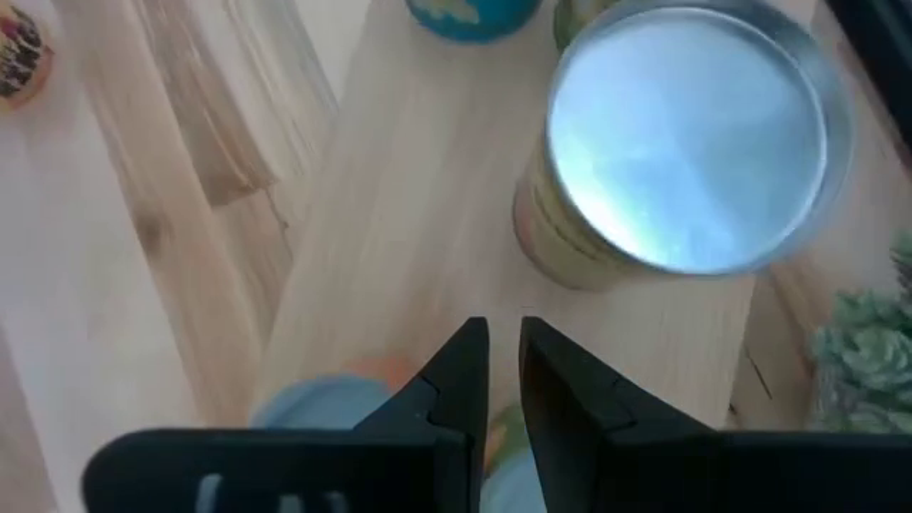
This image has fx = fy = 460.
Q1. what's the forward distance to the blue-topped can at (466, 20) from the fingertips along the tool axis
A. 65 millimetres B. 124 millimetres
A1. B.

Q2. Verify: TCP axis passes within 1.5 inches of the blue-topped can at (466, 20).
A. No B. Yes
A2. A.

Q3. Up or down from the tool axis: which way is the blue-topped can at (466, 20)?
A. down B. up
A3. B.

